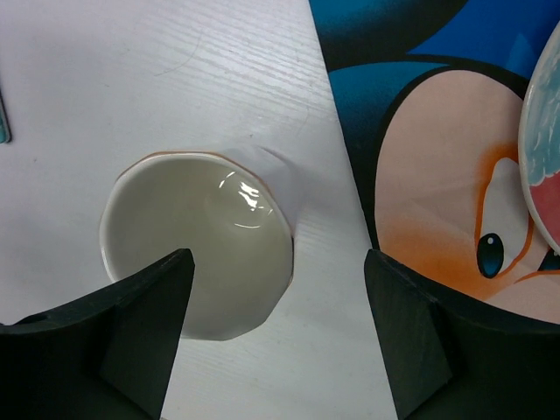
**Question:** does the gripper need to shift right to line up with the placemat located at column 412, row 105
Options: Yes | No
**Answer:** Yes

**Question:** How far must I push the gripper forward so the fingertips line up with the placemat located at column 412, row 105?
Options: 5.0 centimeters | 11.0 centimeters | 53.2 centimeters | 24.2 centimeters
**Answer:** 11.0 centimeters

